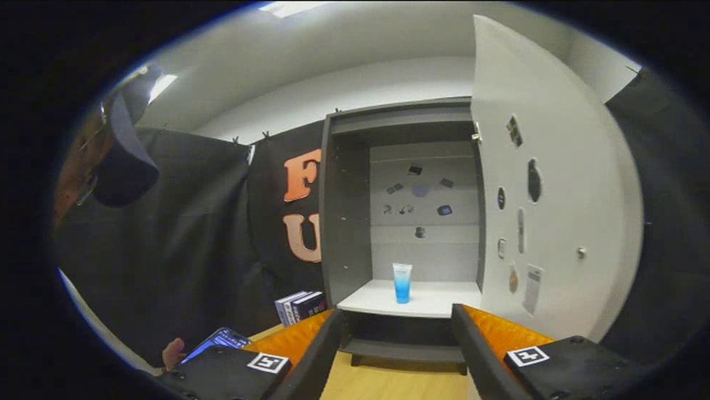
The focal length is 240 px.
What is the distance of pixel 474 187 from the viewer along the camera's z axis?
2.633 feet

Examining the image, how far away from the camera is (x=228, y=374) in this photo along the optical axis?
0.055m

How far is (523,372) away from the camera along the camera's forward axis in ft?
0.146

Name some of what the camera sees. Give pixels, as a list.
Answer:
- cabinet (345, 207)
- blue-and-clear tube (402, 282)
- white shelf (431, 300)

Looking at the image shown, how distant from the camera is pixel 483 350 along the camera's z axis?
73mm

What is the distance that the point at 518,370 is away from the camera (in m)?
0.047
